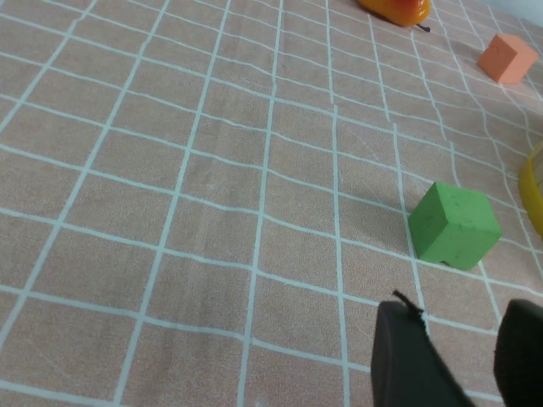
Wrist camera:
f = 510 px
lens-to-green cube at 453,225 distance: 0.278m
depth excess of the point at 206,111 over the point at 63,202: 0.089m
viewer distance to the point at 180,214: 0.264m
